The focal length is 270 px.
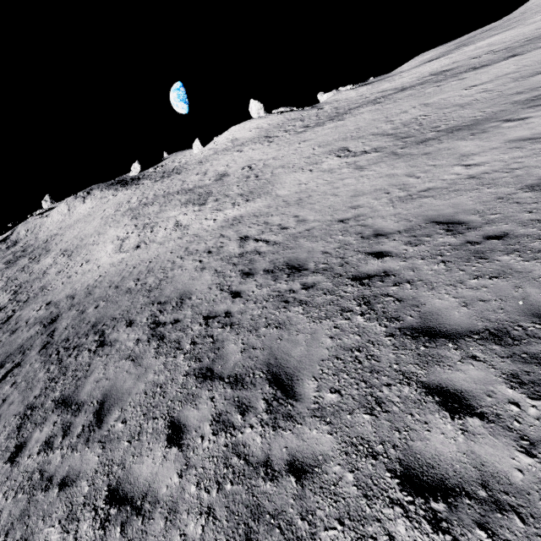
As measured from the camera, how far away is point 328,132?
24094 mm

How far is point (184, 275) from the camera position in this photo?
11.5 meters

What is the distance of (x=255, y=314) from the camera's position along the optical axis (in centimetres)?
671

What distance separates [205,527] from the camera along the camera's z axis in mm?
3154

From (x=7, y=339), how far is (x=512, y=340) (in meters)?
18.9

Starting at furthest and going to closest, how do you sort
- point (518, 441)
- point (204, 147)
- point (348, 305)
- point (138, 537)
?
point (204, 147), point (348, 305), point (138, 537), point (518, 441)

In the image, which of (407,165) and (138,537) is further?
(407,165)

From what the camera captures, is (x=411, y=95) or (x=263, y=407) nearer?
(x=263, y=407)

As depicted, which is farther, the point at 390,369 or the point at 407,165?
the point at 407,165

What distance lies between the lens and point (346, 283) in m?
6.32

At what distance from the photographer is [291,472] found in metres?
3.30

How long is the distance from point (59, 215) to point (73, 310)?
46.7 metres

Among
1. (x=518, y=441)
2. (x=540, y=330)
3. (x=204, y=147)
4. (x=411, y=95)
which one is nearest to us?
(x=518, y=441)

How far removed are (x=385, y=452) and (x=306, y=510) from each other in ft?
3.52

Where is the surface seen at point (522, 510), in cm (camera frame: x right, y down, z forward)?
(217, 206, 232)

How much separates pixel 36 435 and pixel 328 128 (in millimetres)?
27759

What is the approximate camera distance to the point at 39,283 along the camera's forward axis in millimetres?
21812

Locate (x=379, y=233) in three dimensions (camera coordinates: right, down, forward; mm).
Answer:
(3147, -1065, 7836)

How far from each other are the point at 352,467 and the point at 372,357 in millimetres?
1623

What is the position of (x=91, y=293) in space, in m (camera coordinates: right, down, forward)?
(-9.73, 1.26, 14.72)

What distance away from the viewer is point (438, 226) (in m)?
6.88

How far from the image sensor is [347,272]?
6.72 m

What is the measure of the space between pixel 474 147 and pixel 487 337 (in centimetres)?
999
